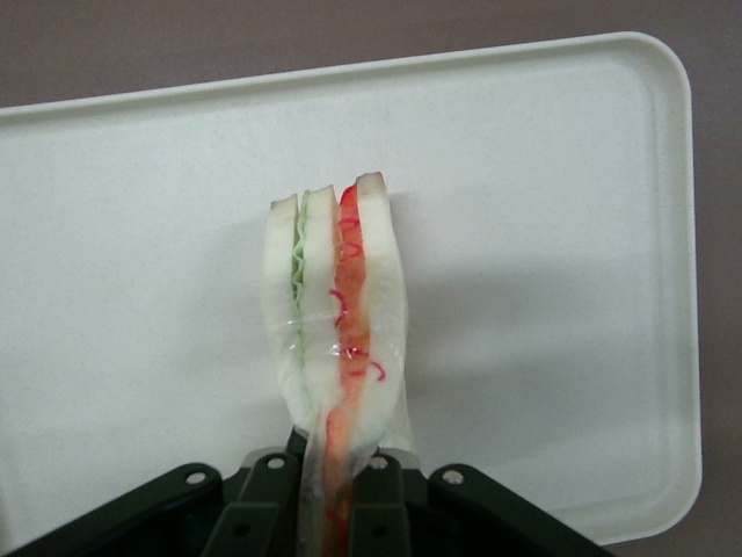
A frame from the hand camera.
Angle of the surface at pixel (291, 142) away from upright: 90°
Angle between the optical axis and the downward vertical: 8°
